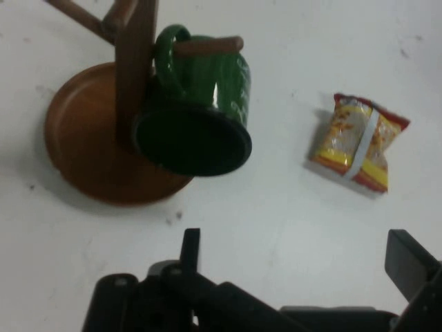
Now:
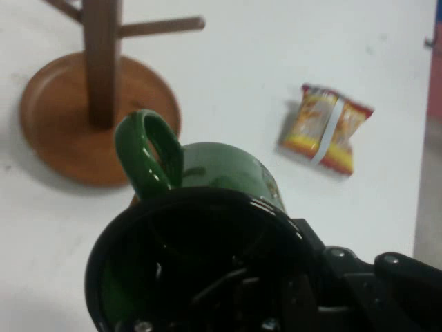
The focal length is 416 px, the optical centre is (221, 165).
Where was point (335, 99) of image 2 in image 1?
[370, 110]
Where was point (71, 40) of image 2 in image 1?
[99, 50]
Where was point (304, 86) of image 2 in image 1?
[336, 96]
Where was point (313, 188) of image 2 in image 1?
[345, 205]
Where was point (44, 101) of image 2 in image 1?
[69, 116]
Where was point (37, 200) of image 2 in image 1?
[63, 220]
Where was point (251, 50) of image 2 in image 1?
[280, 57]
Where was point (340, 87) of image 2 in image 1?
[374, 98]
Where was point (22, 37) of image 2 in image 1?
[46, 48]
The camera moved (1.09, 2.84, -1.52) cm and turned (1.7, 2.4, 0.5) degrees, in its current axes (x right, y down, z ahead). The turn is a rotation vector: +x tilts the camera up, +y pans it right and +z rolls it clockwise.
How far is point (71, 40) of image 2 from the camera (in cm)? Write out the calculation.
Match in image 1: (99, 50)
Lens distortion: small
Without the rotation = (99, 50) rotated by (-1.7, -2.4, -0.5) degrees = (80, 63)
Disparity in y = 63 - 40 = 23 px
Pixels from centre = 63 - 165 = -102 px
Depth = (focal length * move down - pixels from centre * move ahead) / disparity = (416 * 2.84 - (-102) * (-1.52)) / 23 = (1181.44 - 155.04) / 23 = 1026.4 / 23 = 44.6 cm
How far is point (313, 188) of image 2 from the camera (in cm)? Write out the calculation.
Match in image 1: (345, 205)
Lens distortion: small
Without the rotation = (345, 205) rotated by (-1.7, -2.4, -0.5) degrees = (327, 216)
Disparity in y = 216 - 188 = 28 px
Pixels from centre = 216 - 165 = 51 px
Depth = (focal length * move down - pixels from centre * move ahead) / disparity = (416 * 2.84 - 51 * (-1.52)) / 28 = (1181.44 - (-77.52)) / 28 = 1258.96 / 28 = 45.0 cm
